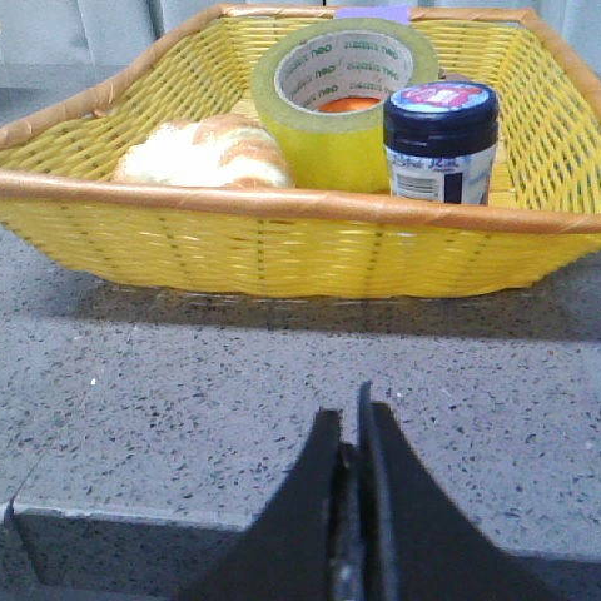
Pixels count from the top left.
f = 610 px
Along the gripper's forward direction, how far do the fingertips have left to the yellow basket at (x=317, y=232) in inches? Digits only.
5.0
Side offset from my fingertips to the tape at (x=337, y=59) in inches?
0.4 left
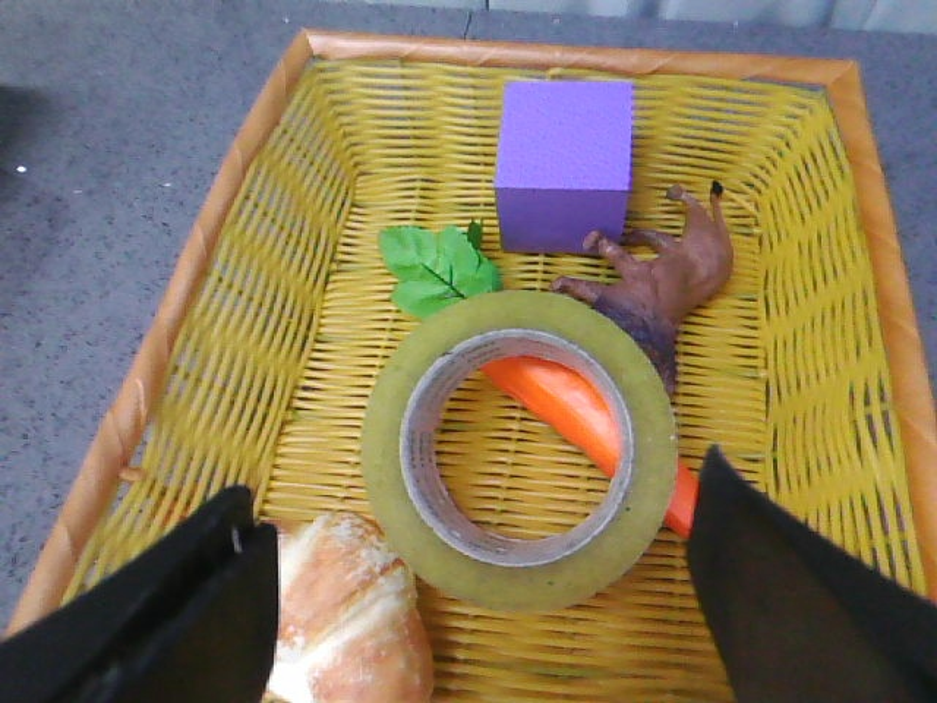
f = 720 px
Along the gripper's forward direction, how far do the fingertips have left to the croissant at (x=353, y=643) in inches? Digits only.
3.5
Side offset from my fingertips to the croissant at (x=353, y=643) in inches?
1.6 left
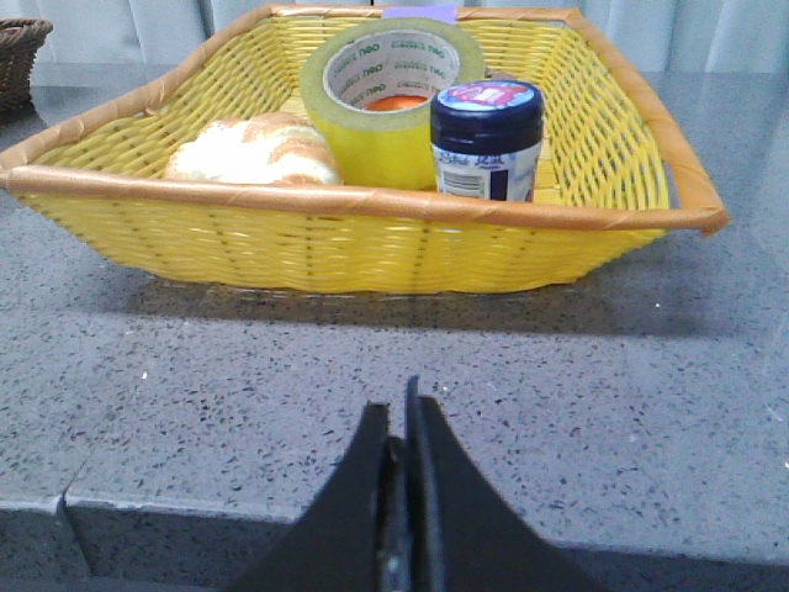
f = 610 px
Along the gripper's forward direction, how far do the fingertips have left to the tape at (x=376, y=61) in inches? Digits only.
12.8
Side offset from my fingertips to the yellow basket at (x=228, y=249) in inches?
2.8 left
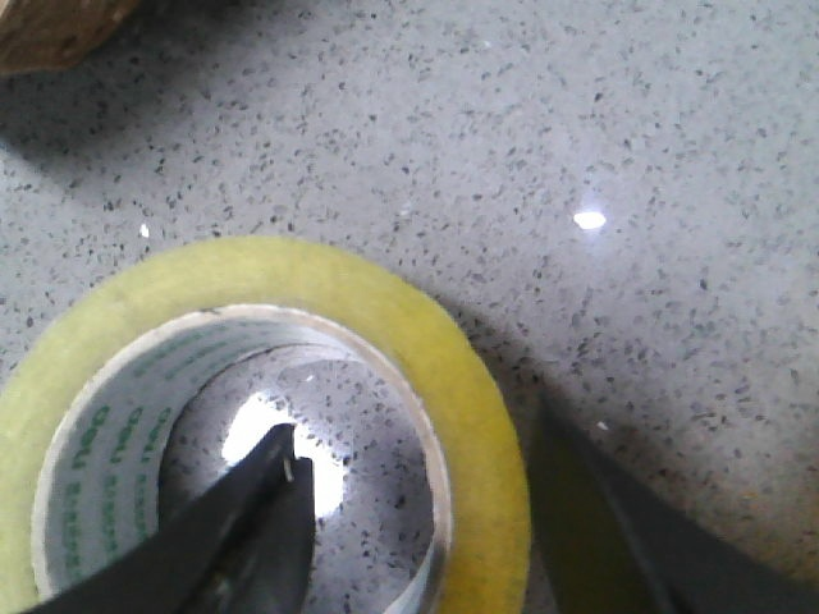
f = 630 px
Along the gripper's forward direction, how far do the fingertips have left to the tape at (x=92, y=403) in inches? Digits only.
0.5
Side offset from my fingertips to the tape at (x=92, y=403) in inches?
2.6 left
